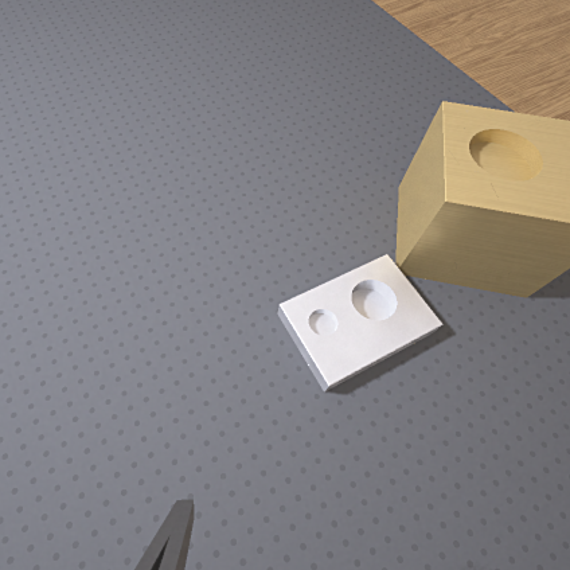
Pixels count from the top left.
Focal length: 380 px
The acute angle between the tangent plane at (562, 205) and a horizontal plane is 0 deg.
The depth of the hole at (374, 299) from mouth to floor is 1.2 cm.
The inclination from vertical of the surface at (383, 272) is 90 deg.
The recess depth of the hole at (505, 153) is 1.0 cm.
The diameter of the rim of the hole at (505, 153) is 4.1 cm.
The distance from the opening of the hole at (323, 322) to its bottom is 0.6 cm.
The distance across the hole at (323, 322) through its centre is 1.8 cm.
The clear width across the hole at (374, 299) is 2.9 cm.
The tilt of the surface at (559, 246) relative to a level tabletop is 90 deg.
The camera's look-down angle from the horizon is 61 deg.
